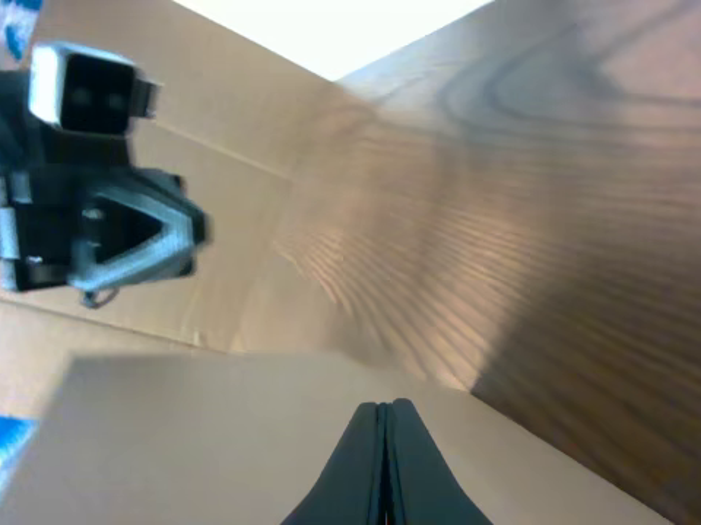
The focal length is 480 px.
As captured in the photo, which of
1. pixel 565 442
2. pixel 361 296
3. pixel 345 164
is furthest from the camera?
pixel 345 164

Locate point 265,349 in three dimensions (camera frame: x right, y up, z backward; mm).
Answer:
(-134, -139, -771)

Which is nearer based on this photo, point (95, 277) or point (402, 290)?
point (95, 277)

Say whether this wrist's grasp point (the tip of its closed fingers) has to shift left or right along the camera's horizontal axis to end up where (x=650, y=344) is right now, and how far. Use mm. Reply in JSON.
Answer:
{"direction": "right", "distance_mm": 134}

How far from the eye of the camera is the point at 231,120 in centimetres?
90.2

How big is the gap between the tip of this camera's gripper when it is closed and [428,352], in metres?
0.28

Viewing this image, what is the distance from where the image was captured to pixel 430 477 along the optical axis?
64 mm

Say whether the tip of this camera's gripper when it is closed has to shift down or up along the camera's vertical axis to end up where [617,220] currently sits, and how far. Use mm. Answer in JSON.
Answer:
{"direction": "up", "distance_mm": 57}

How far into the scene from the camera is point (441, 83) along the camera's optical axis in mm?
495

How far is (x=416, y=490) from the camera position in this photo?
61 mm

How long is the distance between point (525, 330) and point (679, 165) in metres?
0.12

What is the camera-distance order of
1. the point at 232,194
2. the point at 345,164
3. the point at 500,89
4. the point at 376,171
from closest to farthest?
the point at 500,89
the point at 376,171
the point at 345,164
the point at 232,194

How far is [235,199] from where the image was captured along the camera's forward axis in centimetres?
93.3

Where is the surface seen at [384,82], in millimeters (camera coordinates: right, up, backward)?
(49, 251, -656)

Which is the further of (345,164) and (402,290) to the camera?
(345,164)

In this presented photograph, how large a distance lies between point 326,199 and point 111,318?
0.49m

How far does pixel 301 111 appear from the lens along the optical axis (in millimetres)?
934

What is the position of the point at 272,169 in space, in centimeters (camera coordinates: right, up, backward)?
(-15.0, 18.2, -94.1)

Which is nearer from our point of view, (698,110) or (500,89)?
(698,110)

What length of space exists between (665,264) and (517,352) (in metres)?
0.10

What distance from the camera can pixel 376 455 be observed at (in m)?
0.07

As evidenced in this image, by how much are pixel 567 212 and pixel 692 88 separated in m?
0.09

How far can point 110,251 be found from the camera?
0.26m

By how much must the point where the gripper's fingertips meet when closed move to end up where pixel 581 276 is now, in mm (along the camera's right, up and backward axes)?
(125, 27, -165)

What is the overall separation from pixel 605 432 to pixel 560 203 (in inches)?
5.53

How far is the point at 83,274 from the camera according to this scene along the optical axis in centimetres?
25.7

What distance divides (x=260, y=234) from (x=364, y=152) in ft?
1.27
